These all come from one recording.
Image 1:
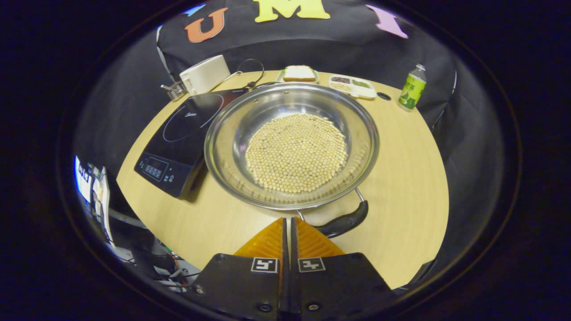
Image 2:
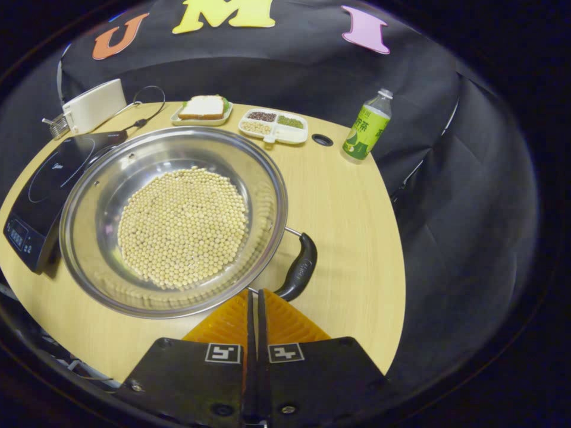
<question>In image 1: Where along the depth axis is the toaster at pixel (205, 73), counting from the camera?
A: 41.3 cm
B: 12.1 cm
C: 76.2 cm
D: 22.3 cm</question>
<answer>A</answer>
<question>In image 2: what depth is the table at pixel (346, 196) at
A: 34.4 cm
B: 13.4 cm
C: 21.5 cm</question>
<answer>A</answer>
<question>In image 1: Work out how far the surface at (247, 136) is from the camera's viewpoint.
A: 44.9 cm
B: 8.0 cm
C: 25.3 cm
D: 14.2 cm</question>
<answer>C</answer>
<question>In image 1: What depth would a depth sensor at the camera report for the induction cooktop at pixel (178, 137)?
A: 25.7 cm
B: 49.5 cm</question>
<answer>A</answer>
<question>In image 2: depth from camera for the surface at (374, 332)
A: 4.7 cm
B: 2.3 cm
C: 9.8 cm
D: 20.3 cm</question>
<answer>D</answer>
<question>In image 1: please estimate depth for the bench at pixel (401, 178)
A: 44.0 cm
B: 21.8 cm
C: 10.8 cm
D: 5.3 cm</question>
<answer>B</answer>
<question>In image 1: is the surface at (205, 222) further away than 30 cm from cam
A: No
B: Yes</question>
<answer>A</answer>
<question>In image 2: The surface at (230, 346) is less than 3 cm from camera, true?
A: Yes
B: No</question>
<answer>B</answer>
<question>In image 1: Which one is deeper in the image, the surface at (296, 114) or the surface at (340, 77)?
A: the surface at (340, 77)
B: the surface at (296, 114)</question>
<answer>A</answer>
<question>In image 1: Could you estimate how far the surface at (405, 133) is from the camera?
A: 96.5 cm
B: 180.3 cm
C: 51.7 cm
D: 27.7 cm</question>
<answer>D</answer>
